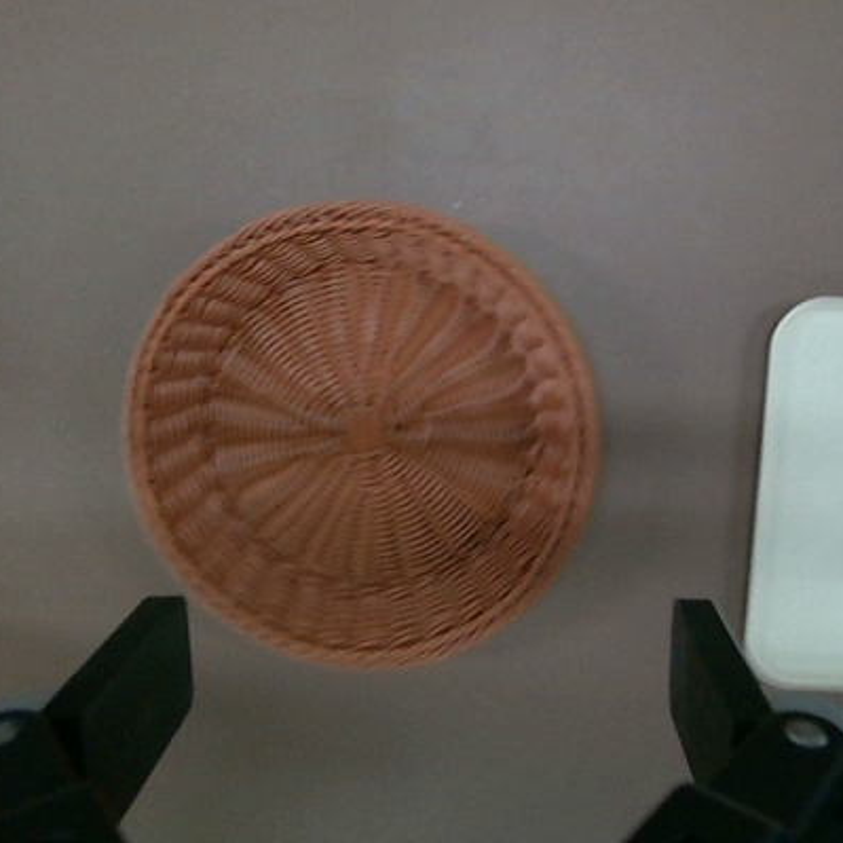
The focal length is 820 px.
Along the tool's pointing axis, how far past the tip is the reddish-brown woven basket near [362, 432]? Reply in plain English.
The approach depth from the fingertips to the reddish-brown woven basket is about 0.373 m.

Operator check: the reddish-brown woven basket left or right of TCP? Reply in plain English.
Measured against the claw, the reddish-brown woven basket lies left.

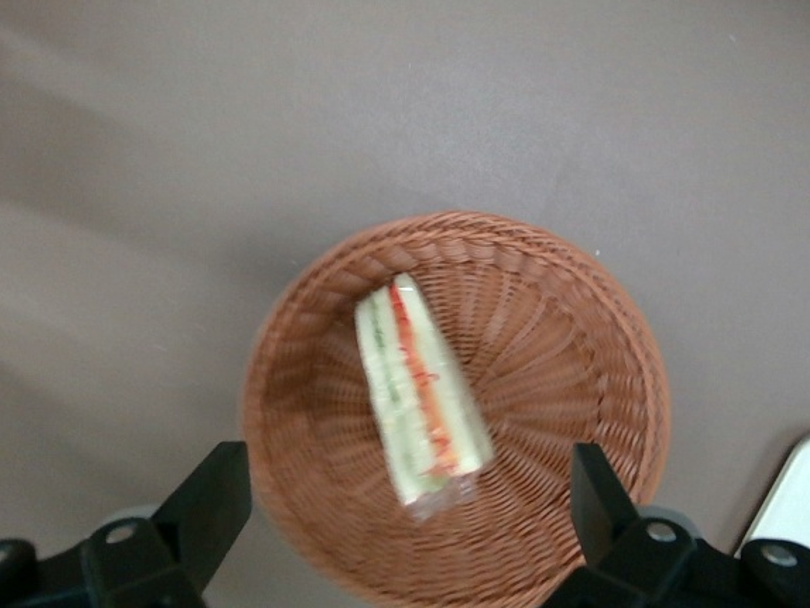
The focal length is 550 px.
Along the tool's pointing axis, how far past the tip is the sandwich? Reply in plain English.
The approach depth from the fingertips to the sandwich is about 0.158 m.

Operator check: the basket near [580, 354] left or right of TCP? Reply in plain English.
Measured against the claw, the basket lies right.

